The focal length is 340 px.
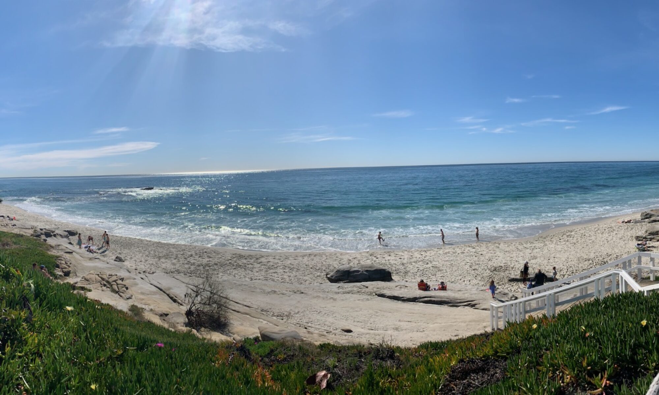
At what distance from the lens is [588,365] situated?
338 cm

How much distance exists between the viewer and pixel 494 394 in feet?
11.5

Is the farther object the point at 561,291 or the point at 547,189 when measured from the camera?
the point at 547,189

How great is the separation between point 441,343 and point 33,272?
8.04 m

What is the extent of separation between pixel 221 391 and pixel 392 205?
50521mm

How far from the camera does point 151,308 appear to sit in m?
12.2

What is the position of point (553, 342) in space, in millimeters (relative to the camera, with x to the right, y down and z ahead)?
(2644, 1711, 3980)

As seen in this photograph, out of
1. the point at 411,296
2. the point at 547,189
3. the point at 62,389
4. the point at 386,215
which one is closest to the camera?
the point at 62,389

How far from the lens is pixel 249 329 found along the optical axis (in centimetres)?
1229

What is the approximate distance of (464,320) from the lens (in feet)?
41.2

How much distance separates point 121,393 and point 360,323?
1117 cm

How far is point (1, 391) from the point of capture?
9.92ft

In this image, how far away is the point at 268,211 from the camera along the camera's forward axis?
52125mm

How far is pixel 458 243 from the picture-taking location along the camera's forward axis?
1130 inches

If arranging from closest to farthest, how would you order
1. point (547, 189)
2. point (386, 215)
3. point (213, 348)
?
point (213, 348), point (386, 215), point (547, 189)

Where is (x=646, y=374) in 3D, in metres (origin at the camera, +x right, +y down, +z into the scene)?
(2.91, 1.62, 3.08)

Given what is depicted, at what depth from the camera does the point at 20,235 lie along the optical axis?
22094 mm

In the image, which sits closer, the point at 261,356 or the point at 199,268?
the point at 261,356

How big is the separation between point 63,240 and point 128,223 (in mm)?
14875

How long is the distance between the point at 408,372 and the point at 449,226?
3317 centimetres

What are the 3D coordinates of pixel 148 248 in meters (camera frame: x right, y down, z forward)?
(-15.79, 4.46, 29.41)

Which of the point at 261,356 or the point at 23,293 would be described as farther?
the point at 261,356

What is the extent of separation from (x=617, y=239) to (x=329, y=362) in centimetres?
2925
